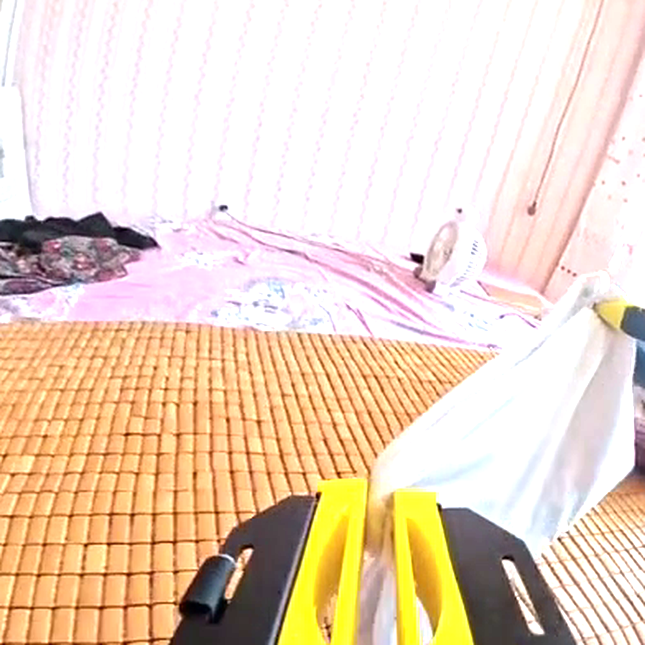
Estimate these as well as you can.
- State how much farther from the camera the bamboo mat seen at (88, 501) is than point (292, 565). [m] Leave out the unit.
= 0.38
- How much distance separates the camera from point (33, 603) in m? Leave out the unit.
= 0.33
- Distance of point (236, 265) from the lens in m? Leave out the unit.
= 1.40
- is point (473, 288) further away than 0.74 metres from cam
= Yep
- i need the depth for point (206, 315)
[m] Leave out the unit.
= 1.01
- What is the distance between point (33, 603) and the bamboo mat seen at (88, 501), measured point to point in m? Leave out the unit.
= 0.14
